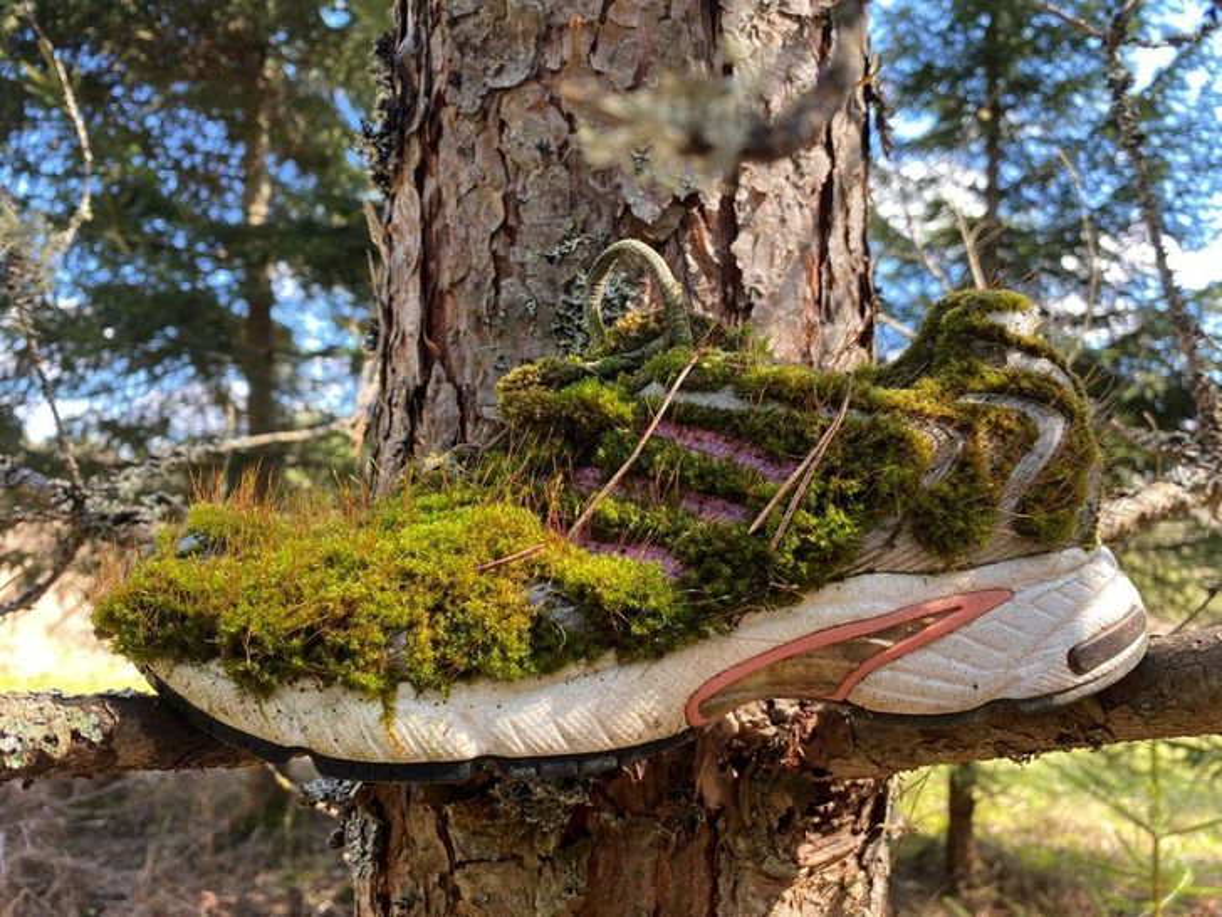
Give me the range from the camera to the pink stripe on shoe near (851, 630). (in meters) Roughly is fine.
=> about 0.37 meters
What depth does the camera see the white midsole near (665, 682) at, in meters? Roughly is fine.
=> about 0.36 meters
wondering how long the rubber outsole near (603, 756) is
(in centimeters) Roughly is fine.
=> about 24 centimeters
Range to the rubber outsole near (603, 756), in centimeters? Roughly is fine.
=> about 36 centimeters
